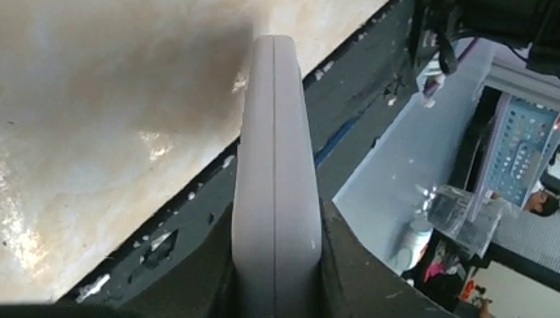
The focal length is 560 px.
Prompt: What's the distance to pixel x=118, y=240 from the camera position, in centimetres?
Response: Approx. 19.5 centimetres.

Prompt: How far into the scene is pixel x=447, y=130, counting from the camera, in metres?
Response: Approx. 0.701 metres.

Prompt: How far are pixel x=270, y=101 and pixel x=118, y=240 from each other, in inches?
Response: Approx. 3.4 inches.

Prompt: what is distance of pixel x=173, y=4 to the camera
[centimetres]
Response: Approx. 16.7 centimetres.

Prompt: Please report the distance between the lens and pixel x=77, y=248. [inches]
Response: Approx. 7.0 inches.

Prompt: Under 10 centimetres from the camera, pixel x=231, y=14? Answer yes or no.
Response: No.

